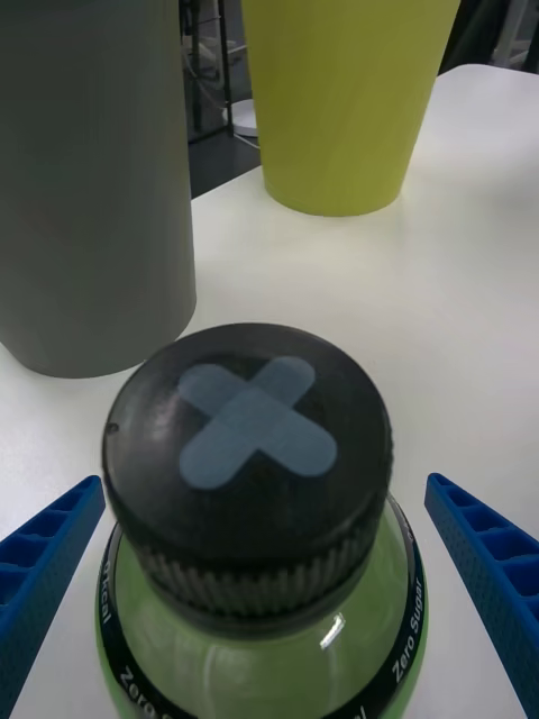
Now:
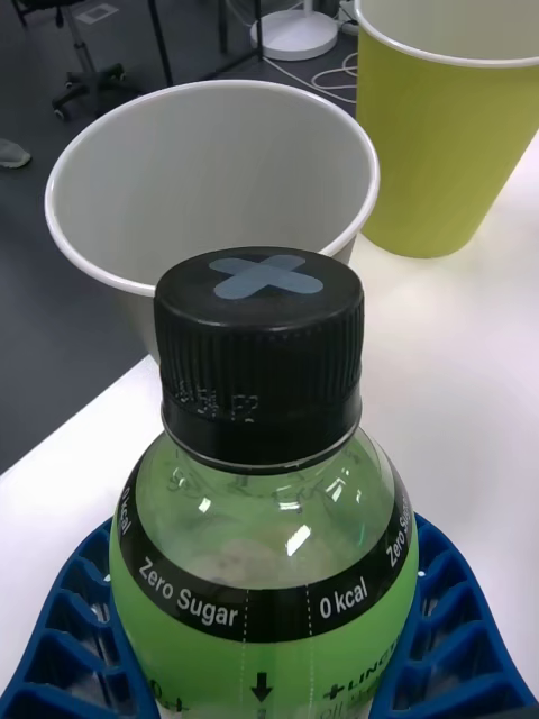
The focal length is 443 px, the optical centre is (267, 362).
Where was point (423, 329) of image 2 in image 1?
[332, 280]
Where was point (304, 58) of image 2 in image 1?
hidden
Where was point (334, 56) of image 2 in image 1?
hidden
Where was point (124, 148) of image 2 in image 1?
out of view
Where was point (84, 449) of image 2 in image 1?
out of view
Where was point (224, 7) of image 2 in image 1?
[199, 93]
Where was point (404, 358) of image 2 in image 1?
[305, 308]
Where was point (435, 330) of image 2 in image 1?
[346, 281]
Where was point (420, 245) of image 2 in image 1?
[332, 197]
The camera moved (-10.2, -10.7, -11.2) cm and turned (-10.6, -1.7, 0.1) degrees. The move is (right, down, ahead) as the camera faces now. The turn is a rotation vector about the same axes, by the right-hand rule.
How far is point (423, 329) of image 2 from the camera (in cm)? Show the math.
Match in image 1: (332, 280)
Lens distortion: small
With the camera's turn undone = (332, 280) rotated by (10.6, 1.7, -0.1) degrees = (349, 190)
Parallax in y = 190 − 329 = -139 px
Pixels from centre = 190 − 362 = -172 px
Depth = (focal length × move down − pixels from centre × move ahead) / parallax = (443 × (-10.7) − (-172) × (-11.2)) / (-139) = (-4740.1 − 1926.4) / (-139) = -6666.5 / (-139) = 48.0 cm
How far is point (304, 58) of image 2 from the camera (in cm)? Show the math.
Match in image 1: hidden, so can't triangulate
Estimated depth ≈ 224.4 cm
